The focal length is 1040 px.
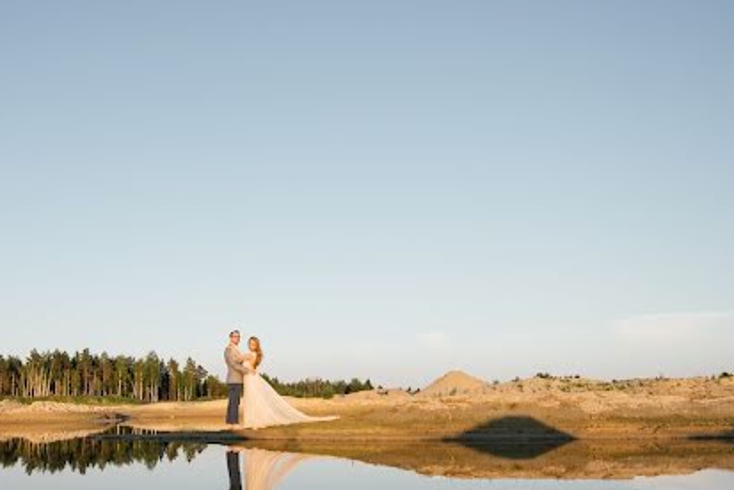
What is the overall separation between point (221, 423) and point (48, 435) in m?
8.90

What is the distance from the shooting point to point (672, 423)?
119ft

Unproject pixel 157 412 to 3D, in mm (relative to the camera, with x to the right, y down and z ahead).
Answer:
(-14896, 11999, 72493)

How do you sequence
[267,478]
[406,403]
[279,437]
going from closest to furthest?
[267,478] < [279,437] < [406,403]

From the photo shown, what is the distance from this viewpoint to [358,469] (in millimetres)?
24593

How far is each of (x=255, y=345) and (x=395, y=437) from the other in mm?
5628

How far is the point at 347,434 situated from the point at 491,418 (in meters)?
6.02

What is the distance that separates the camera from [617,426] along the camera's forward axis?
35756 millimetres

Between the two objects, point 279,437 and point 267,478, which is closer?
point 267,478

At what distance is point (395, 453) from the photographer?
96.6ft

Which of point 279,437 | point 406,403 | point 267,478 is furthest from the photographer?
point 406,403

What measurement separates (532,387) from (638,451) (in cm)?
2791

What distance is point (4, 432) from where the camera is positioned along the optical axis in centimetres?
5116

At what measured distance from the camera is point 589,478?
21.9 metres

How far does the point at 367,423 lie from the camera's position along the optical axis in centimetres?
3864

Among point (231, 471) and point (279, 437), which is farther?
point (279, 437)

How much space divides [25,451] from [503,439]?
16.2 metres

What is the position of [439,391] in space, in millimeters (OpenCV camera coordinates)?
(4537, 9453, 67125)

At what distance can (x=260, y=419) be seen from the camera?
129 ft

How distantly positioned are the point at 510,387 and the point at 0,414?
38091mm

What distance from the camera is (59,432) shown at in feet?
166

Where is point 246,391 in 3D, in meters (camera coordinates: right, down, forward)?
(-4.53, 5.51, 38.47)
